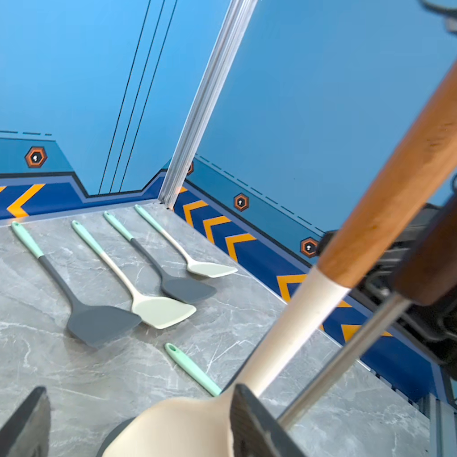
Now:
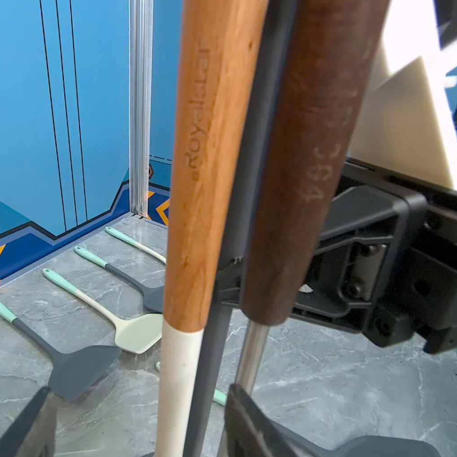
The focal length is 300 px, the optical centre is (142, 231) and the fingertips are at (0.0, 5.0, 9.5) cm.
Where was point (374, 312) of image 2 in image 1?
out of view
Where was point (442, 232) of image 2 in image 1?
out of view
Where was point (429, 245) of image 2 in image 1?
out of view
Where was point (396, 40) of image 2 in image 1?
out of view
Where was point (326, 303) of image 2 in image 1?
[424, 326]
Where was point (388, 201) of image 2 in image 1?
out of view
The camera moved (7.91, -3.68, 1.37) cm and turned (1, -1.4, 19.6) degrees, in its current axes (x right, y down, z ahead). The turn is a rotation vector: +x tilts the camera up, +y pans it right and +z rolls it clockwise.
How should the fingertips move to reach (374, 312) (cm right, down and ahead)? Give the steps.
Same point in image 1: out of view, so can't triangulate
Estimated depth: about 13.9 cm
Right of the camera: about 10.8 cm
Down from the camera: about 3.5 cm
Offset = (right, down, depth) - fingertips = (10.8, 3.5, 13.9) - (0.0, 5.0, 9.5) = (10.8, -1.5, 4.4) cm
Between the fingers? no
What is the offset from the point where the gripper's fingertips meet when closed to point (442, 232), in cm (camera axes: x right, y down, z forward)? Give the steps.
Same point in image 1: out of view, so can't triangulate
Estimated depth: about 12.0 cm
Right of the camera = (x - centre x) * depth / focal length = (442 - 142) * 12.0 / 300 = 12.0 cm
Down from the camera = (y - centre y) * depth / focal length = (232 - 231) * 12.0 / 300 = 0.0 cm
Offset = (right, down, depth) - fingertips = (12.0, 0.0, 12.0) - (0.0, 5.0, 9.5) = (12.0, -5.0, 2.5) cm
Between the fingers? no
